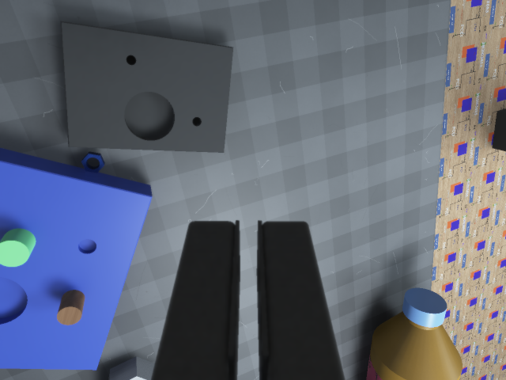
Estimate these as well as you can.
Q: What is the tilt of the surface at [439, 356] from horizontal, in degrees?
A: 33
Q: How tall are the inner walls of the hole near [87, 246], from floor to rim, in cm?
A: 0.3
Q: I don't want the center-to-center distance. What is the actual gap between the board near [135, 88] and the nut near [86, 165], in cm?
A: 0.4
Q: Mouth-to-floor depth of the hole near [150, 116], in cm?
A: 0.6
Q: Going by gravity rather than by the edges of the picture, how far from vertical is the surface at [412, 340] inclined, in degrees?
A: 24
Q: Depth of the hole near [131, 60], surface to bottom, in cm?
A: 0.8
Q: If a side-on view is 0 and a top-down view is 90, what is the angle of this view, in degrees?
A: 62
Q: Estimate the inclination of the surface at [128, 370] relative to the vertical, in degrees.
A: 0
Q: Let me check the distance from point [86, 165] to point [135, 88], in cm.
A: 4.9
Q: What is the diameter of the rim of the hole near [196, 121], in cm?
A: 0.5
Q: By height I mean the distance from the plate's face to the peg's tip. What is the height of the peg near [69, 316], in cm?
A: 1.4
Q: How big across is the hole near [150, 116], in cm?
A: 2.5
